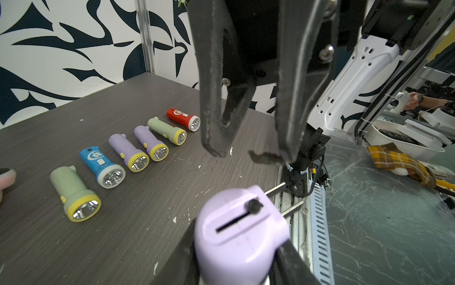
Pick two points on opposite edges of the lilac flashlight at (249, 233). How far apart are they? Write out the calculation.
Real size ~ 4.0 cm
Endpoints: (194, 235), (288, 232)
Apparent size = sqrt((288 - 194)**2 + (235 - 232)**2) = 94 px
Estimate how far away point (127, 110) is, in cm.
55.7
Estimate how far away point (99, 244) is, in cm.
27.5
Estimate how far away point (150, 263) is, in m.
0.268
